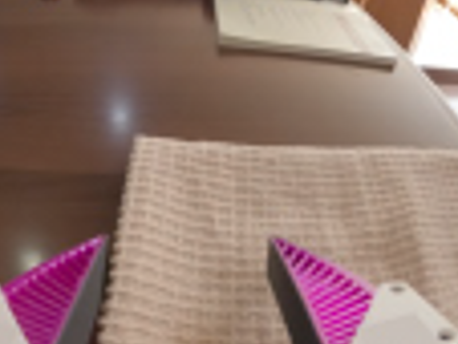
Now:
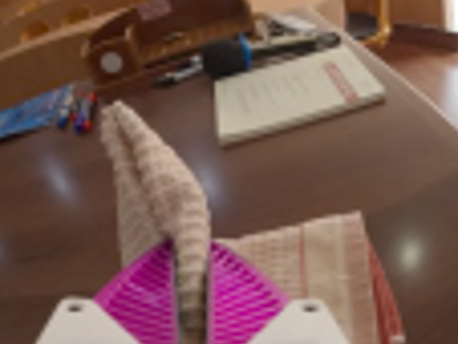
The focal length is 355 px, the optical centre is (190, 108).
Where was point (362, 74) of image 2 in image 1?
[374, 37]
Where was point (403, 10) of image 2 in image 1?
hidden
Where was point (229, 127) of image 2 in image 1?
[230, 29]
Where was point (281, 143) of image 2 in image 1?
[288, 66]
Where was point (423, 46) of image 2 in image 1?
hidden
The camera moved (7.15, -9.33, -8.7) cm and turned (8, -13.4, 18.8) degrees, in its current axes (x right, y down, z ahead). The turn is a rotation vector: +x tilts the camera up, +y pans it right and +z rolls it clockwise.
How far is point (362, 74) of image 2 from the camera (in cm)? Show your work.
In image 1: (374, 37)
Lens distortion: too large to triangulate
Depth by eye ≈ 51.0 cm
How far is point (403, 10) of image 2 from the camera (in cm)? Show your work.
In image 1: hidden, so can't triangulate
Depth by eye ≈ 227.4 cm
